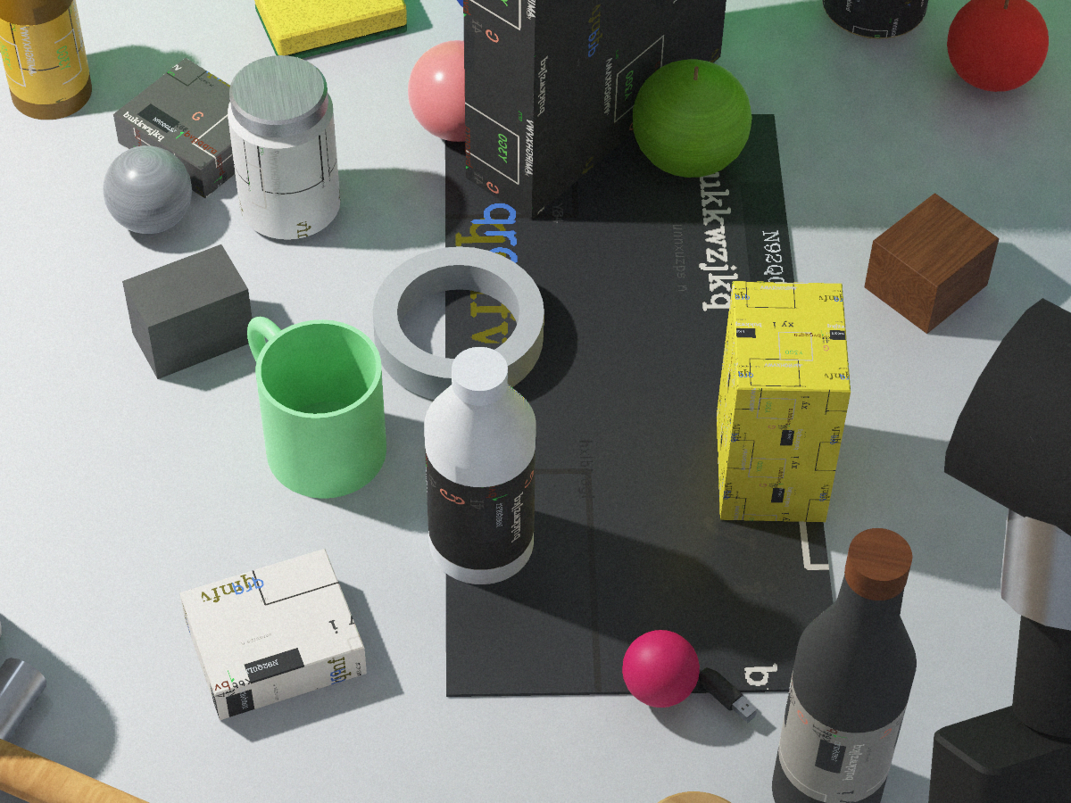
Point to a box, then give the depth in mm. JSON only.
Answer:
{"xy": [273, 633], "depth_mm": 1314}

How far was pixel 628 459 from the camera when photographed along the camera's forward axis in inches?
56.05

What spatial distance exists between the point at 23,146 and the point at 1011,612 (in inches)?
28.26

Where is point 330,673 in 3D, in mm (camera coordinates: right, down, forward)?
(-115, 152, 1318)

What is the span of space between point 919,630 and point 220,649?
39.9cm

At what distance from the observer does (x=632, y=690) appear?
1301 mm

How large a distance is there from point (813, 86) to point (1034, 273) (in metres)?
0.214

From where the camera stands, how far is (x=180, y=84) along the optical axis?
1577mm

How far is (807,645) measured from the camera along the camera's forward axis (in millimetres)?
1174

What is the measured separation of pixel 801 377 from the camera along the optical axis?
1301 millimetres

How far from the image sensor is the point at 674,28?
1.553 meters

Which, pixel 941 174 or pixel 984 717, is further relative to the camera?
pixel 941 174

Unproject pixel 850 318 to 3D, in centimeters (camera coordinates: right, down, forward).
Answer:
(20.0, -5.3, 149.7)

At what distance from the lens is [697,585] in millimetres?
1369

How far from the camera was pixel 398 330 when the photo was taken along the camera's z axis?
1.452 metres

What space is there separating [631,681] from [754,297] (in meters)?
0.228

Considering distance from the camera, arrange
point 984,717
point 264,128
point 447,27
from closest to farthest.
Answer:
point 984,717 < point 264,128 < point 447,27

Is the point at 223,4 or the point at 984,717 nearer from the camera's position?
the point at 984,717
